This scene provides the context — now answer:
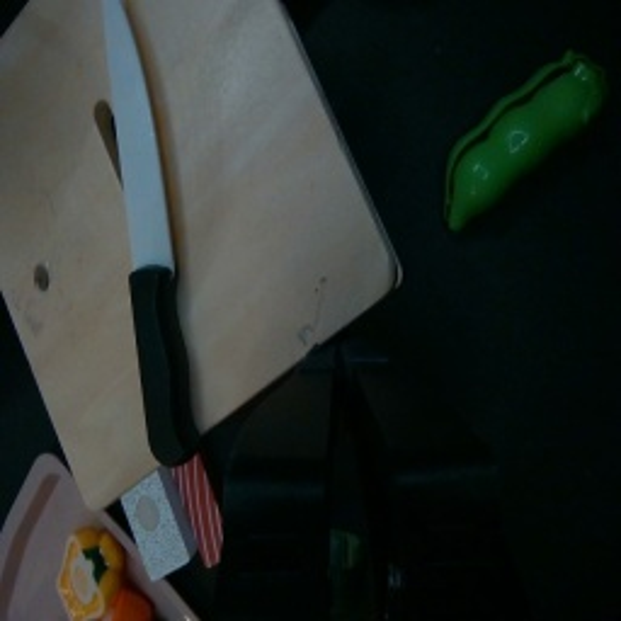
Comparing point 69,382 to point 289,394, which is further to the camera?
point 69,382

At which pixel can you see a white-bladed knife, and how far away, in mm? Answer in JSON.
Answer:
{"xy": [146, 243], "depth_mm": 140}

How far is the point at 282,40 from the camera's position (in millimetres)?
125

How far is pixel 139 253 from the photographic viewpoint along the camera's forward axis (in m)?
0.140

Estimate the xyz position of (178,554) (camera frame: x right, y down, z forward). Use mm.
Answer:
(-87, 115, 247)

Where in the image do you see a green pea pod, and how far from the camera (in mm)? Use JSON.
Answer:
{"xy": [522, 139], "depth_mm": 171}

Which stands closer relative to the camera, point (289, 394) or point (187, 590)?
point (289, 394)

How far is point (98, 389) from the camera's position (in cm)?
15.6

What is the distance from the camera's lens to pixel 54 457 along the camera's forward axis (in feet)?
0.953

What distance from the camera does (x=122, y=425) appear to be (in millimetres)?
155

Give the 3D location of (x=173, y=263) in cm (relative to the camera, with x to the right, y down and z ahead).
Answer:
(-5.0, -1.5, 14.0)

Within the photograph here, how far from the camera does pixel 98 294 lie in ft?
0.501

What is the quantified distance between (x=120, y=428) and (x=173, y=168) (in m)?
0.081

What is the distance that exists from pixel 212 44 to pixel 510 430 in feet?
0.650

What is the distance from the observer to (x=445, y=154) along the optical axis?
20.6cm

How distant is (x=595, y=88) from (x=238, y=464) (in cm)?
19.2

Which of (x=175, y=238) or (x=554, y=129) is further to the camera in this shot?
(x=554, y=129)

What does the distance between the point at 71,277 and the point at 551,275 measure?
0.742 feet

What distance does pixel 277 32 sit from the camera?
125 mm
